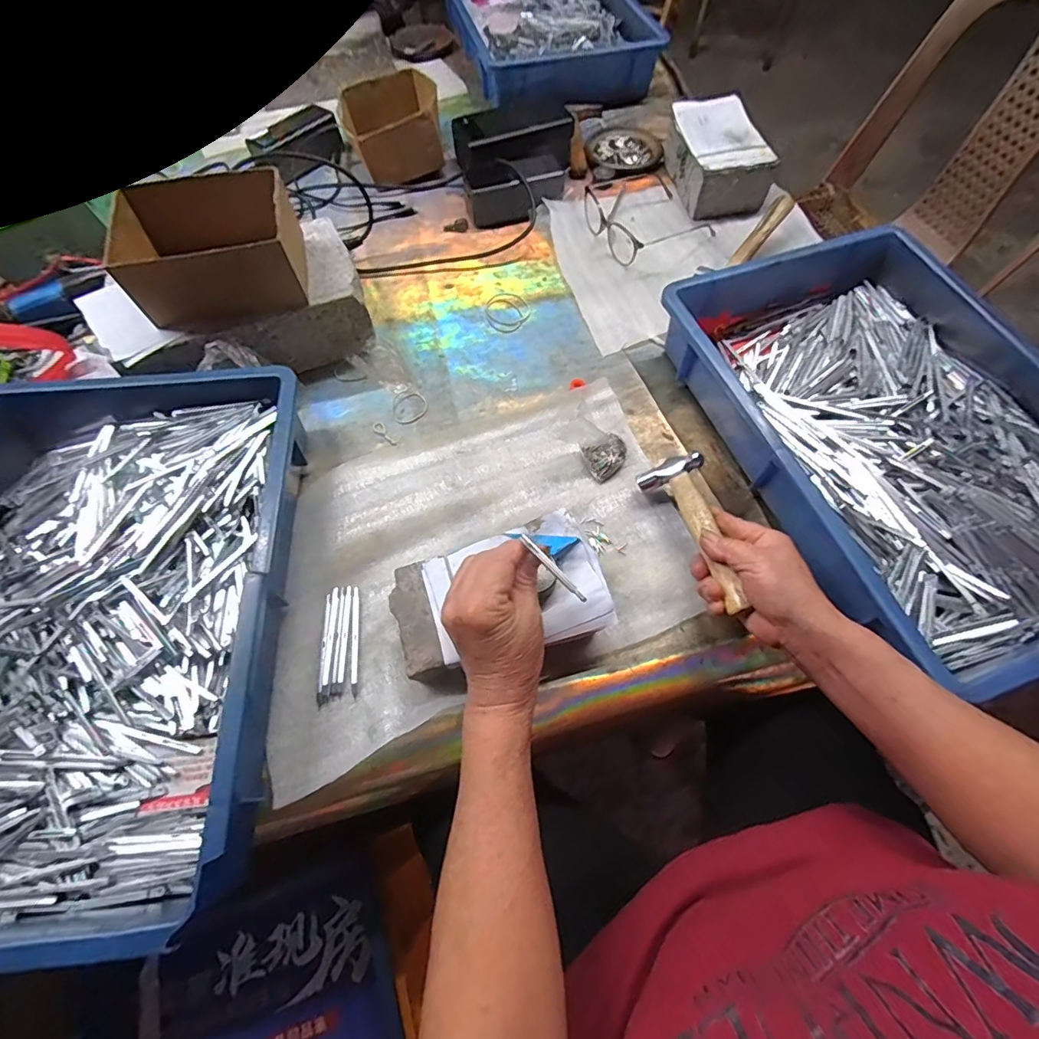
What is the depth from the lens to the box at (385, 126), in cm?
71.0
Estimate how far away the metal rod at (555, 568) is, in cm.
32.0
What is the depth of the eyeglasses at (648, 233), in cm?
66.1
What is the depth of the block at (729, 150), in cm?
67.6
